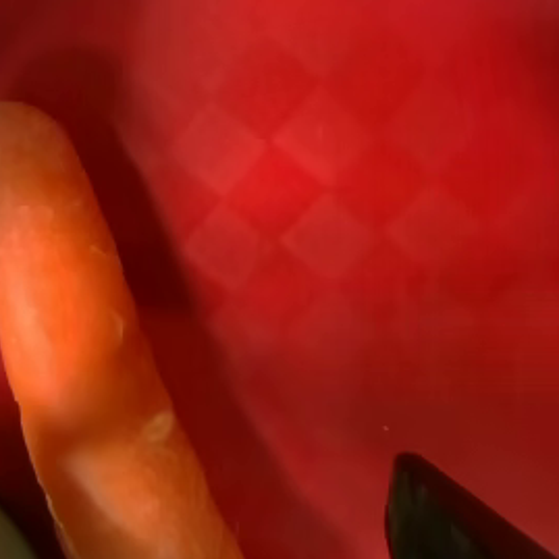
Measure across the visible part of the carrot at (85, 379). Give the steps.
Real size ≈ 2.3 cm
Edges: (18, 408), (150, 352)
Size in the image = sqrt((150 - 18)^2 + (408 - 352)^2) = 143 px
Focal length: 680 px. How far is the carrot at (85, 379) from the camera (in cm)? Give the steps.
Depth = focal length * real size / size in the image = 680 * 2.3 / 143 = 10.9 cm
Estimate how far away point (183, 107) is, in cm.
11.0
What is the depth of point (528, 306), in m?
0.119
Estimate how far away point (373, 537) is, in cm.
13.8
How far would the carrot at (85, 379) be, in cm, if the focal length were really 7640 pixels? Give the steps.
Depth = focal length * real size / size in the image = 7640 * 2.3 / 143 = 122.9 cm
